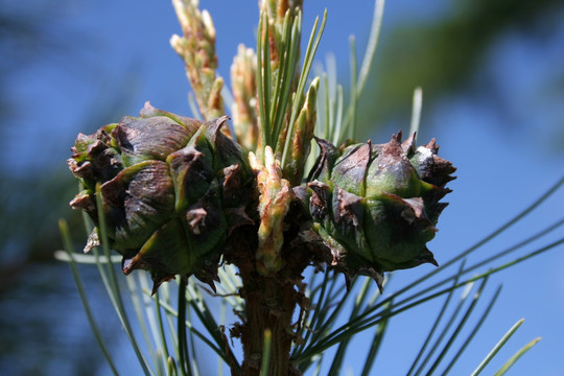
How far is the green pine cone at (x=164, y=190) from me, looking through this camera? I need it in inches. No need to be exact.
9
How far is the point at (x=408, y=243) from me, looking through this camera? I need it in inches. No need to be exact.
9
How far is the point at (x=136, y=262) from me, looking through this camera? I need it in inches. No need to be exact.
9
